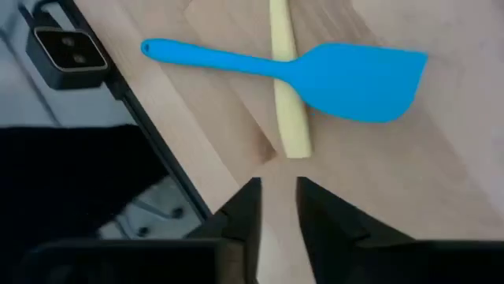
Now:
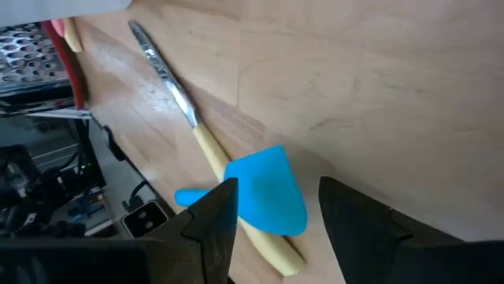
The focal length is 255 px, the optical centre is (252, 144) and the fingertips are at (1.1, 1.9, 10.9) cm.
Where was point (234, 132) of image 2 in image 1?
[323, 17]
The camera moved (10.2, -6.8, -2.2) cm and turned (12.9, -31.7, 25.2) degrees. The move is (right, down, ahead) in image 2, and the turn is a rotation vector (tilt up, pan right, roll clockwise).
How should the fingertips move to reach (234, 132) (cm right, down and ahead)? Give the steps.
Same point in image 1: (323, 17)
Lens distortion: small
Corrected for the turn = (323, 17) rotated by (-12.9, 31.7, -25.2) degrees = (427, 2)
Parallax in x = 427 - 234 = 193 px
Pixels from centre = 427 - 252 = 175 px
Depth = (focal length * move right - pixels from centre * move ahead) / parallax = (255 * 10.2 - 175 * (-2.2)) / 193 = (2601 - (-385)) / 193 = 2986 / 193 = 15.5 cm
Right of the camera = (x - centre x) * depth / focal length = (234 - 252) * 15.5 / 255 = -1.1 cm
Down from the camera = (y - centre y) * depth / focal length = (132 - 144) * 15.5 / 255 = -0.7 cm
From the fingertips = (right, down, depth) - fingertips = (-1.1, -0.7, 15.5) - (1.1, 1.9, 10.9) = (-2.2, -2.6, 4.6) cm
Between the fingers? no
